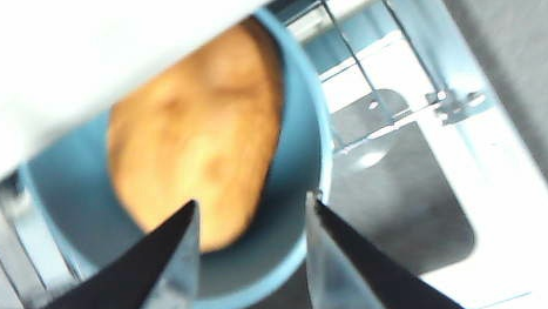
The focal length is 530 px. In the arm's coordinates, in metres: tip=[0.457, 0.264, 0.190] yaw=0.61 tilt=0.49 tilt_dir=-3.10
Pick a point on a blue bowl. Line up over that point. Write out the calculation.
Blue bowl: pixel (302, 136)
Spot straight below the gripper: (314, 175)
Gap right in the image ≈ -0.008 m
Gap up in the image ≈ 0.011 m
Image right, in the arm's axes = (cos(yaw), sin(yaw)) = (cos(0.61), sin(0.61)) = (0.820, 0.573)
Image up, in the arm's axes = (-sin(yaw), cos(yaw)) = (-0.573, 0.820)
Move = gap right × image right + gap up × image up = -0.008 × (0.820, 0.573) + 0.011 × (-0.573, 0.820) = (-0.013, 0.004) m
Goal = tip + move = (0.457, 0.264) + (-0.013, 0.004) = (0.444, 0.268) m
Distance to move = √((-0.013)² + 0.004²) = 0.014 m
Lined up already (within 0.02 m)? 0.014 < 0.02, so yes
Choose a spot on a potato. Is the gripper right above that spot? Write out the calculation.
Potato: pixel (197, 146)
Spot straight below the gripper: (314, 175)
Gap right in the image ≈ -0.035 m
Gap up in the image ≈ 0.010 m
Image right, in the arm's axes = (cos(yaw), sin(yaw)) = (cos(0.61), sin(0.61)) = (0.820, 0.573)
Image up, in the arm's axes = (-sin(yaw), cos(yaw)) = (-0.573, 0.820)
Move = gap right × image right + gap up × image up = -0.035 × (0.820, 0.573) + 0.010 × (-0.573, 0.820) = (-0.034, -0.012) m
Goal = tip + move = (0.457, 0.264) + (-0.034, -0.012) = (0.423, 0.252) m
Distance to move = √((-0.034)² + (-0.012)²) = 0.036 m
Lined up (within 0.02 m)? 0.036 ≥ 0.02, so no
